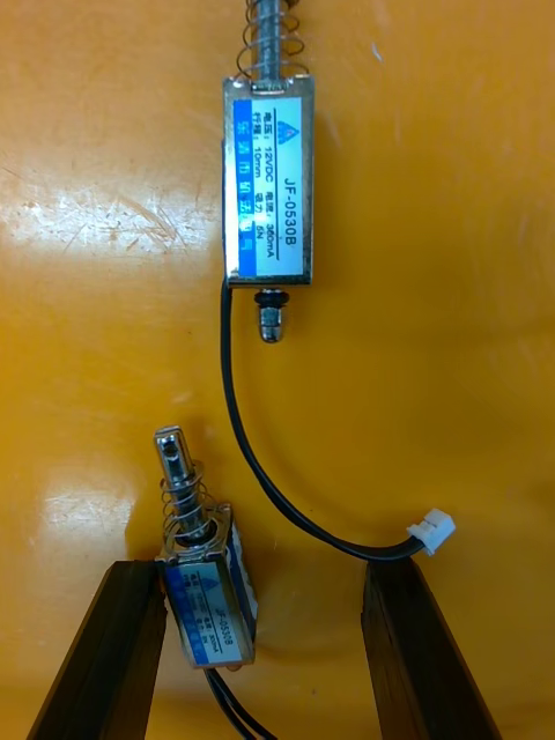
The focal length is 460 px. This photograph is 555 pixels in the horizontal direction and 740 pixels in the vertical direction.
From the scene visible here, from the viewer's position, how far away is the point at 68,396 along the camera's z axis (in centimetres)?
9.3

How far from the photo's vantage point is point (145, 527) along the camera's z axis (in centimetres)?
10.1

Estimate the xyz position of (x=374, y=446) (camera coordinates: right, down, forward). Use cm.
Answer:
(2.2, 1.8, 9.3)

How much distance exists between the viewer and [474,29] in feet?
0.24

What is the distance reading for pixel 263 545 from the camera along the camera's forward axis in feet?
0.33

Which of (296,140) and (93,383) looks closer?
(296,140)

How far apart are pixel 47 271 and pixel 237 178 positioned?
1.70 inches

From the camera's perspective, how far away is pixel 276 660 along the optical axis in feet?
0.36

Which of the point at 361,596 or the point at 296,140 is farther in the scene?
the point at 361,596

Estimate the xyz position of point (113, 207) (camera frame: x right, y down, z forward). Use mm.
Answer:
(-28, -28, 83)

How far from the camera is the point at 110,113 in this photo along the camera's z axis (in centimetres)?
7.8

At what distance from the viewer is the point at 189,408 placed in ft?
0.30

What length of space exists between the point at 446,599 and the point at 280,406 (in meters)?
0.06

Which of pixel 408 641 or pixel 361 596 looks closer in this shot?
pixel 408 641

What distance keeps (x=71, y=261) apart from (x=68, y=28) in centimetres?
3.9

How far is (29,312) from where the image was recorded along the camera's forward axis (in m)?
0.09

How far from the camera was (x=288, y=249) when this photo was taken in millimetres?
69

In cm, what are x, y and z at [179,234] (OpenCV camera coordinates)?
(-1.6, -2.3, 8.3)

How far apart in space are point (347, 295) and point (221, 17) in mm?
51

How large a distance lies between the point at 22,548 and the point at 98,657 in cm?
4.1

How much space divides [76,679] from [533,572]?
0.09m
